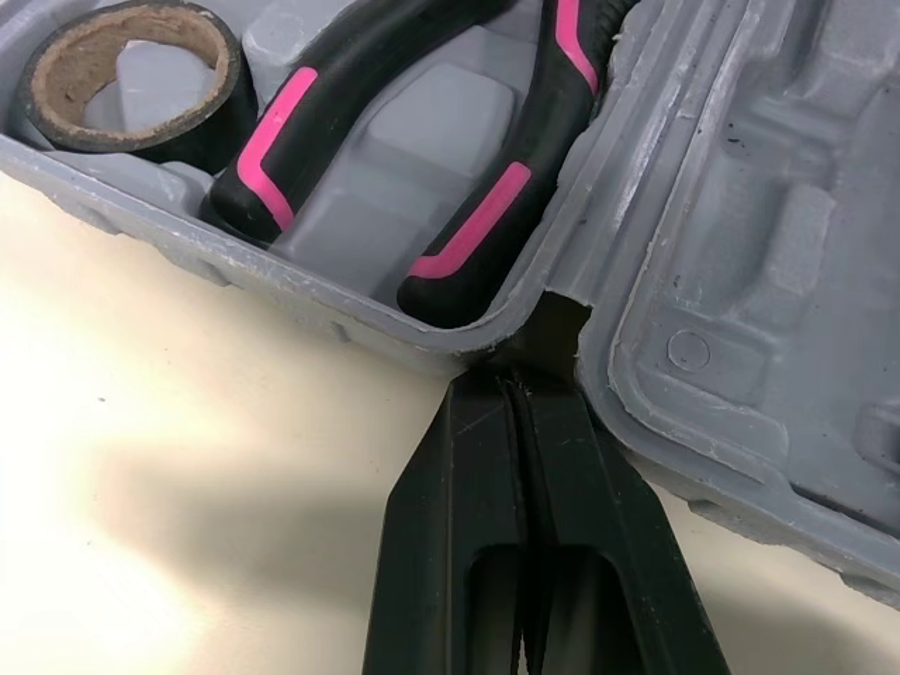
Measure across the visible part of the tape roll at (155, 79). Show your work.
Physical size ≈ 4.4 cm
Opposite edges: (30, 61), (255, 95)
Size in the image = sqrt((255 - 30)^2 + (95 - 61)^2) = 228 px
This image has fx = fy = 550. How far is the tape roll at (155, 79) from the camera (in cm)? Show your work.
Depth = focal length * physical size / size in the image = 550 * 4.4 / 228 = 10.6 cm
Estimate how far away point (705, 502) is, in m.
0.080
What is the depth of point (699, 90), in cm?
10.1
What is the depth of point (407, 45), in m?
0.114
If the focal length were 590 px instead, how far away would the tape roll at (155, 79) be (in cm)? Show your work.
Depth = focal length * physical size / size in the image = 590 * 4.4 / 228 = 11.4 cm
